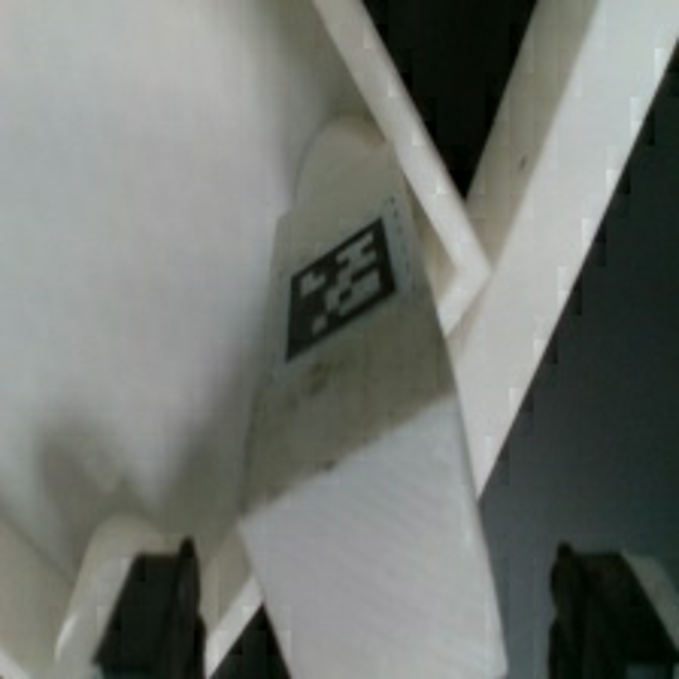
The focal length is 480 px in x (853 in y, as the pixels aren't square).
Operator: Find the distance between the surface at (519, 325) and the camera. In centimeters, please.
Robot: 13 cm
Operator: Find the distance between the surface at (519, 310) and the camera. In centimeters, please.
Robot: 13 cm
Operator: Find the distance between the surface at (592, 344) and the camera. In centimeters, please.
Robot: 16 cm
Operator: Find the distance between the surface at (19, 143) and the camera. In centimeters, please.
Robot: 14 cm
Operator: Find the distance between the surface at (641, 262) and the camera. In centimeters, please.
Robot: 16 cm
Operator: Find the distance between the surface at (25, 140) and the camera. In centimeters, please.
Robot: 14 cm
